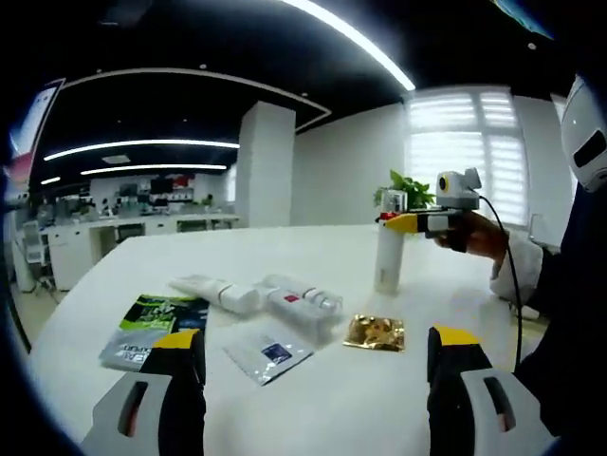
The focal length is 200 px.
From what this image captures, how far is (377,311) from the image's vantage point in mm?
256

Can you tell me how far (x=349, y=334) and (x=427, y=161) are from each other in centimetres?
262.1

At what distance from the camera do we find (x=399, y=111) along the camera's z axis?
2222 mm

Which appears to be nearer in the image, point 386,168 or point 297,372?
point 297,372

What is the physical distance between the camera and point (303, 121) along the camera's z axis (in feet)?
11.122

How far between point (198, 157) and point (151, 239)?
16.697 feet

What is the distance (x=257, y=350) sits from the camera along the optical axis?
16.8cm

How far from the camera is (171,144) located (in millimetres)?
3568

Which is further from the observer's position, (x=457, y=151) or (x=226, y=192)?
(x=226, y=192)

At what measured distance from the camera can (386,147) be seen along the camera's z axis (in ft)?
8.135

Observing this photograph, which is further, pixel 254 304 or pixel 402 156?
pixel 402 156

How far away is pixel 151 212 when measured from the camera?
11.696 ft

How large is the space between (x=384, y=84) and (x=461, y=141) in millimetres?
1252

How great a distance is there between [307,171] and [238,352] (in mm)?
3916

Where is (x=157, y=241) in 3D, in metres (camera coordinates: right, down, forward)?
(-0.623, 0.005, 0.633)

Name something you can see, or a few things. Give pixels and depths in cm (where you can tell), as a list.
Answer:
- green-and-black sachet [150, 325]: 16.0 cm
- white pump bottle [389, 258]: 30.0 cm
- small clear sachet [269, 351]
- white table [313, 399]: 11.6 cm
- gold foil packet [374, 332]: 20.2 cm

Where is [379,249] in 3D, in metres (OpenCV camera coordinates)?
(0.107, 0.014, 0.310)

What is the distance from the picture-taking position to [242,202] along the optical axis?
9.419ft
